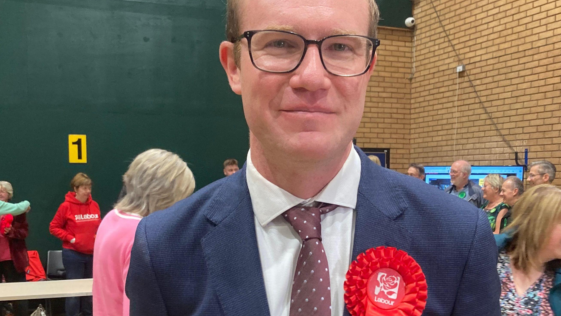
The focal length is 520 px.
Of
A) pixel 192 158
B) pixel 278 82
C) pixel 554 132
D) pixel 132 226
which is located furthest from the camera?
pixel 192 158

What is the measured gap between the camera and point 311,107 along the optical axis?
0.92m

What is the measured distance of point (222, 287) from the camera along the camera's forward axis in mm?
988

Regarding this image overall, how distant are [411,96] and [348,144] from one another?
29.0 feet

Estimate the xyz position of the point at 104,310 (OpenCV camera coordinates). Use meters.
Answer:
(-0.77, 0.66, 2.30)

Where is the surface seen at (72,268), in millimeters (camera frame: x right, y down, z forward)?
(-2557, 1356, 6483)

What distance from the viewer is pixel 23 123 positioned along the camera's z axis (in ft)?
24.3

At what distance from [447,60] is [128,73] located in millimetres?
5133

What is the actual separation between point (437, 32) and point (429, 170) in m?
2.44

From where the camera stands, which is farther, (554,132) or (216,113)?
(216,113)

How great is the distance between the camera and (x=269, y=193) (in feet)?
3.44

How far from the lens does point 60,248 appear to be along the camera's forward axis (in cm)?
745

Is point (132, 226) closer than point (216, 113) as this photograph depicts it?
Yes

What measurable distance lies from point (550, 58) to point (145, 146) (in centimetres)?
582

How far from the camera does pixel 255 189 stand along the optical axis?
1.07m

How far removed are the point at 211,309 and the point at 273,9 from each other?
1.85ft

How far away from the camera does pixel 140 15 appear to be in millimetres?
7963

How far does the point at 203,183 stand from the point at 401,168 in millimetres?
3612

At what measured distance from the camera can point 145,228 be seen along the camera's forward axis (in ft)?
3.53

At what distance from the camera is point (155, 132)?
8.01 meters

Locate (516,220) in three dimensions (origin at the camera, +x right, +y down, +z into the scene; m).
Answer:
(1.16, 0.30, 2.53)

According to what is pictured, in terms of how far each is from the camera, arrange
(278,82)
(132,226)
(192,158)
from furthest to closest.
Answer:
(192,158) → (132,226) → (278,82)
